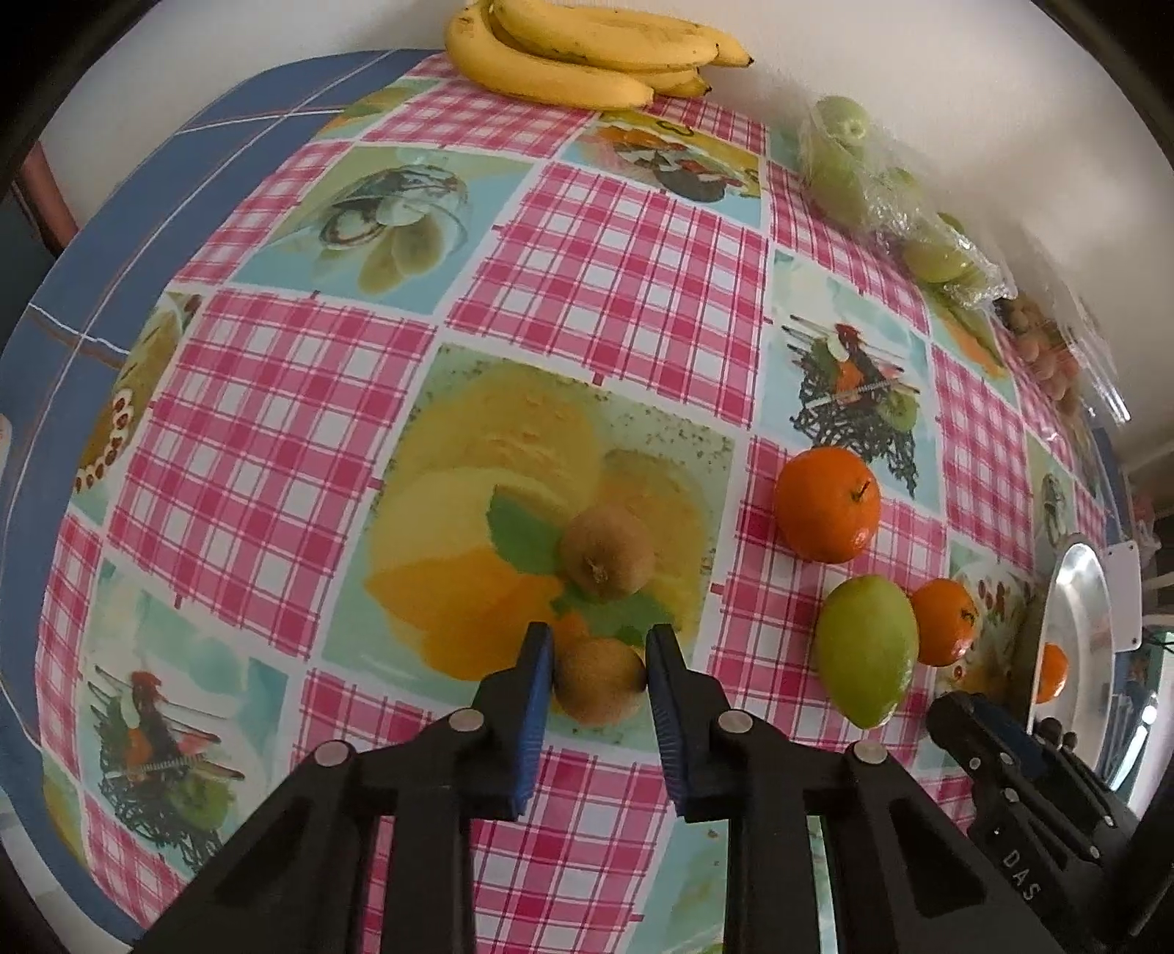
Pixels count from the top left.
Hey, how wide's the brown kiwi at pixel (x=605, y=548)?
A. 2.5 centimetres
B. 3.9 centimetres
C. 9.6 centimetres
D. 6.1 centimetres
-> A
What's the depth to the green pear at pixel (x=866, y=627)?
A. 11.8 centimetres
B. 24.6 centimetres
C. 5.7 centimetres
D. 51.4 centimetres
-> A
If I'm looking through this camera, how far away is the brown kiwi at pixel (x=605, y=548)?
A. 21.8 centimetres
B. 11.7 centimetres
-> B
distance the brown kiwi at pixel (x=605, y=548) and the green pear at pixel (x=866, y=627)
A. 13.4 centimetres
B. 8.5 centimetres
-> B
